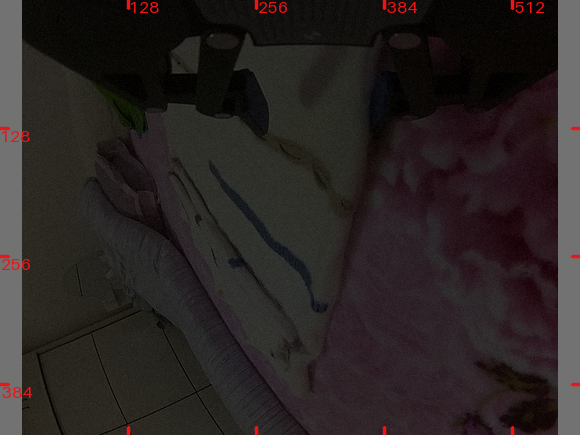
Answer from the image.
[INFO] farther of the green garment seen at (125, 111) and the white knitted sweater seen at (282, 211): The green garment.
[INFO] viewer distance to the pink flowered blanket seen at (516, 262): 4.1 inches.
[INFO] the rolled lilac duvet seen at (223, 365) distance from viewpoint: 29.6 inches.
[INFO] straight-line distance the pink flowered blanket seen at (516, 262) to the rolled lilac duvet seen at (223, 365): 31.2 inches.
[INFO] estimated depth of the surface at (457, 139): 4.4 inches.
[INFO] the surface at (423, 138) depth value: 5.0 inches.
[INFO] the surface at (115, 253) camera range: 45.7 inches.
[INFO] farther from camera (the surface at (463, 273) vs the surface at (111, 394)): The surface at (111, 394).
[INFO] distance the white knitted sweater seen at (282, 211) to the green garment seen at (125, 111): 37.3 inches.
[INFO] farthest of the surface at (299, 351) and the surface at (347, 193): The surface at (299, 351).
